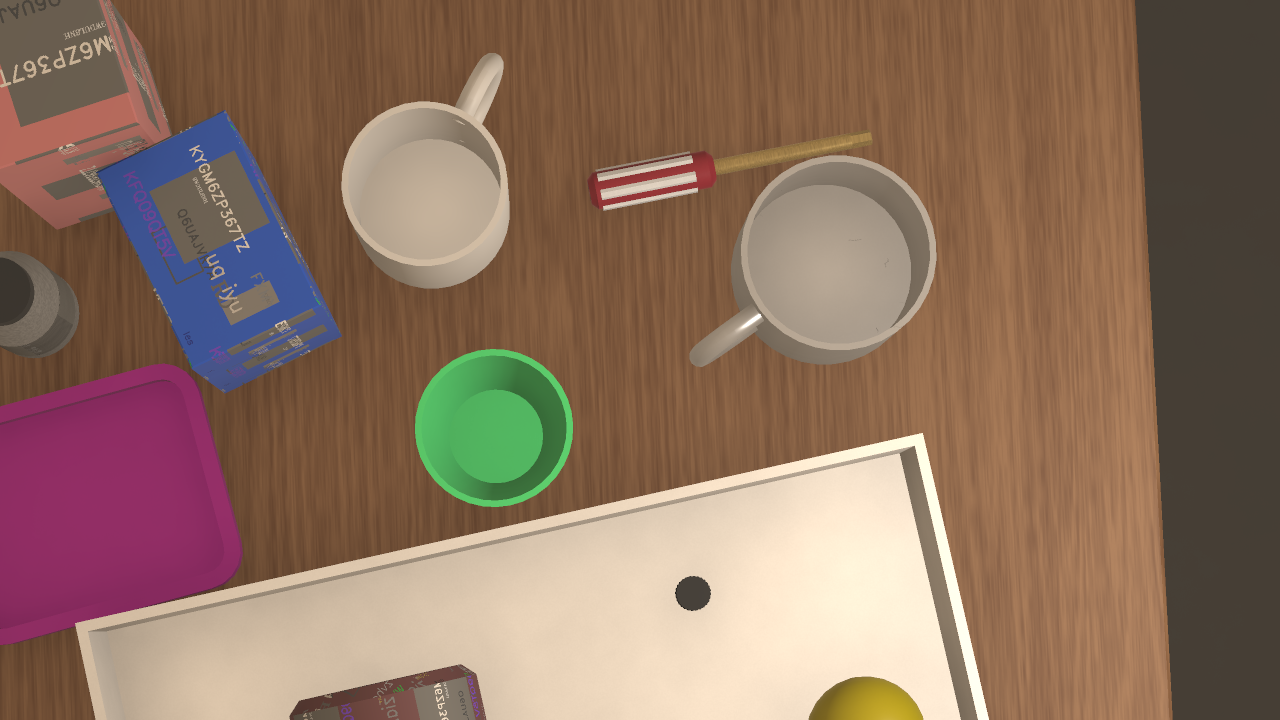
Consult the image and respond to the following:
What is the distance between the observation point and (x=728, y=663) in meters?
1.73

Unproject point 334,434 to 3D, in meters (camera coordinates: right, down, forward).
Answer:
(-0.147, 0.036, 1.739)

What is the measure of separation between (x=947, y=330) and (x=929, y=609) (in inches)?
5.33

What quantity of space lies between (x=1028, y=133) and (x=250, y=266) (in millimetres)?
408

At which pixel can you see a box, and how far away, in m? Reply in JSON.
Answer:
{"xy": [218, 253], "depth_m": 1.578}

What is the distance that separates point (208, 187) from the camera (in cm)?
158.0

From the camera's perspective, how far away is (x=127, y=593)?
5.667 feet

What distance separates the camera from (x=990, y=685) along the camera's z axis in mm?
1738

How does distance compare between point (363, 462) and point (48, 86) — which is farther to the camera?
point (363, 462)

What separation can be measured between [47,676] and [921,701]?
419 millimetres

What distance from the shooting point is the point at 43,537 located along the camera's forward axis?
5.670ft

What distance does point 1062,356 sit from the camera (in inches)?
68.93

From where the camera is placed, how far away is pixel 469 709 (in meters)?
1.66

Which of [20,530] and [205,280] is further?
[20,530]

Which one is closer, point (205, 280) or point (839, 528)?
point (205, 280)

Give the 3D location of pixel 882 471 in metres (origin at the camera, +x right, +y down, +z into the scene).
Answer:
(0.117, 0.054, 1.741)

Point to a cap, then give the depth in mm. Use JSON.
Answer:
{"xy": [693, 593], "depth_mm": 1719}

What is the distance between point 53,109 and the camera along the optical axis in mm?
1527

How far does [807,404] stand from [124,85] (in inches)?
15.54
